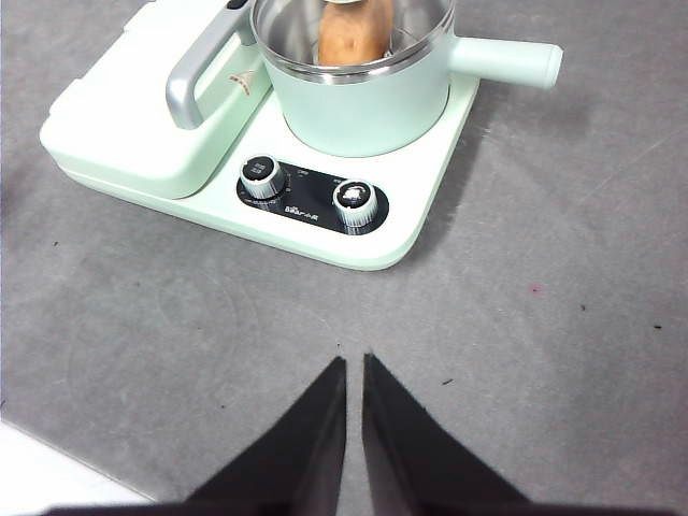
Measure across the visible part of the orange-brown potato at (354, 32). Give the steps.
Physical size ≈ 6.0 cm
Opposite edges: (319, 32), (390, 32)
Apparent size = 390 - 319 = 71 px
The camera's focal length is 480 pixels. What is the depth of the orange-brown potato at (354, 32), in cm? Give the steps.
Distance from the camera = focal length · physical size / apparent size = 480 · 6.0 / 71 = 40.6 cm
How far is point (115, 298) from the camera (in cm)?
44.3
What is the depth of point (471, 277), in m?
0.406
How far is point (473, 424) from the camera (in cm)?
34.9
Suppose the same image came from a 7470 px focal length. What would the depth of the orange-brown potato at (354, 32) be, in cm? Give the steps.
Distance from the camera = focal length · physical size / apparent size = 7470 · 6.0 / 71 = 631.3 cm
